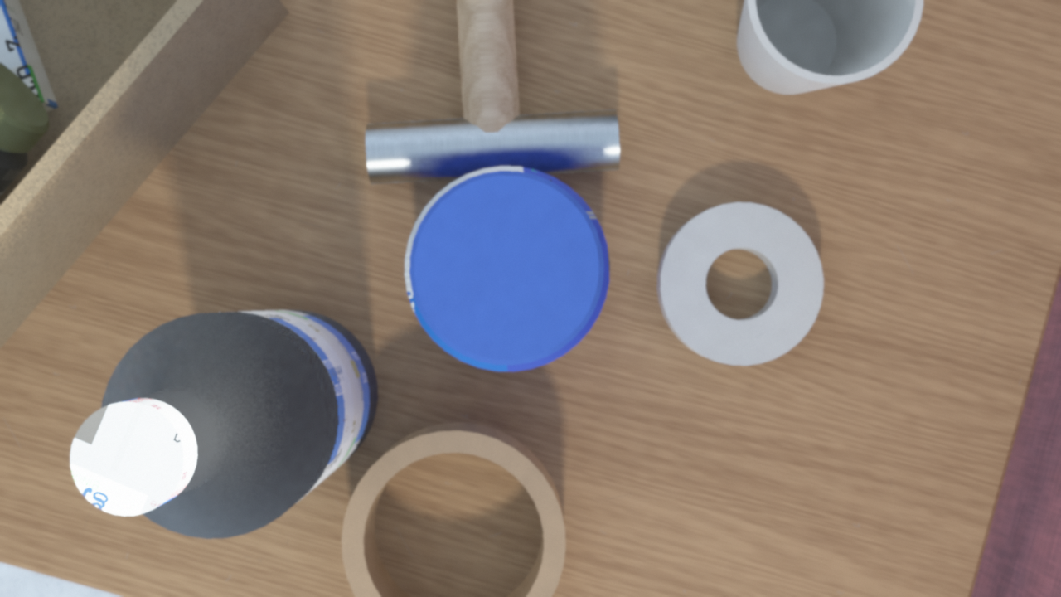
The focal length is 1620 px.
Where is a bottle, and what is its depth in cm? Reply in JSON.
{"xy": [226, 420], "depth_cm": 48.8}
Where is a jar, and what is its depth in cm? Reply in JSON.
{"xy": [507, 269], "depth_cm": 62.9}
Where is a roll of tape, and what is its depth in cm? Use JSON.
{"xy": [443, 440], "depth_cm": 68.0}
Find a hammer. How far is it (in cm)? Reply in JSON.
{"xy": [491, 118], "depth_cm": 70.3}
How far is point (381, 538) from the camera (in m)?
0.728
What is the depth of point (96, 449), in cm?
42.7
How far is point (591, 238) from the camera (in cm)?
62.9
